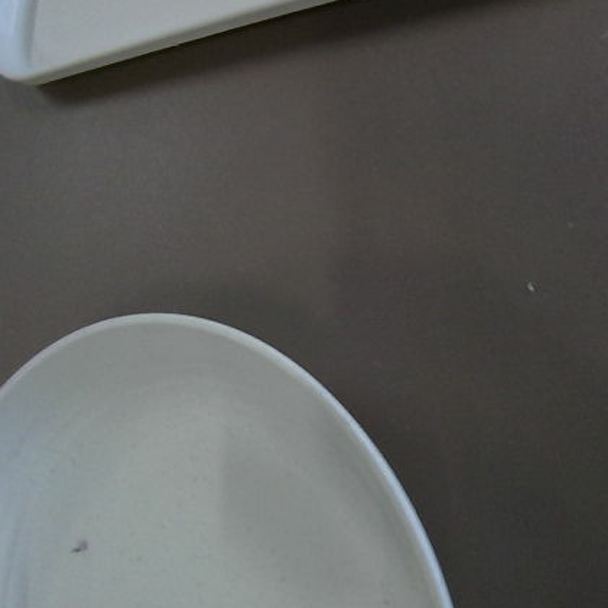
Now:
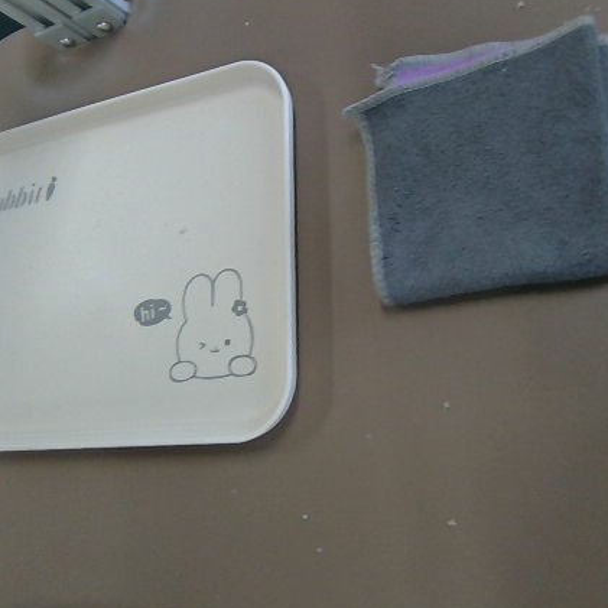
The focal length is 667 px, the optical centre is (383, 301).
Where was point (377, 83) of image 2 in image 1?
out of view
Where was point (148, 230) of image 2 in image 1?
out of view
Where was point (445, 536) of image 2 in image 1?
out of view
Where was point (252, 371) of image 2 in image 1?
out of view
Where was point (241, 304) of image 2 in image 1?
out of view
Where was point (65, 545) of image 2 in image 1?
[238, 193]
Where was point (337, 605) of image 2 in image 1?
out of view
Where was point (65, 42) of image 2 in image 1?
out of view
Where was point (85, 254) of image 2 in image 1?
out of view
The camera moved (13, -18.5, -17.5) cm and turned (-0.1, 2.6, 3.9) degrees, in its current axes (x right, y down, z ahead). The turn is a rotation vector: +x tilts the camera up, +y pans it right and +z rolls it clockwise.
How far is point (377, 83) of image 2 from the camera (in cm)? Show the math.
Match in image 1: out of view, so can't triangulate
Estimated depth ~ 37.0 cm
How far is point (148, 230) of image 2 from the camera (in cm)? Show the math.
Match in image 1: out of view, so can't triangulate
Estimated depth ~ 42.2 cm
